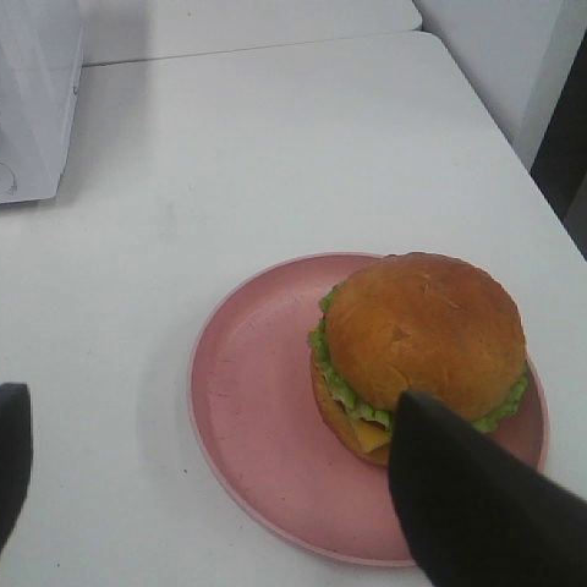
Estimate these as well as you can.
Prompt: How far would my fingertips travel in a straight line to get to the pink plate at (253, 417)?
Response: 270 mm

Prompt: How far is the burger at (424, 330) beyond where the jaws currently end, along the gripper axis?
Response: 169 mm

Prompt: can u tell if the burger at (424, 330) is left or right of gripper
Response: right

